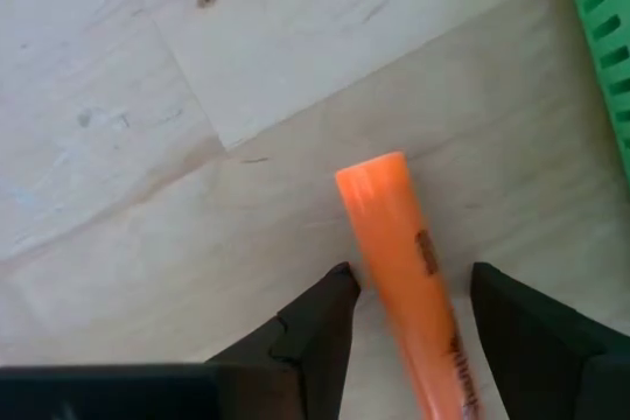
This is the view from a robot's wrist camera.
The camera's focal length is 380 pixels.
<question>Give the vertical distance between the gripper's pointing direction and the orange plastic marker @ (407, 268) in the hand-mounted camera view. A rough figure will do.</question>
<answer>Up 1 cm</answer>
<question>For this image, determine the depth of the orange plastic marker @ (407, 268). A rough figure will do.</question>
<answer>Approx. 9 cm</answer>
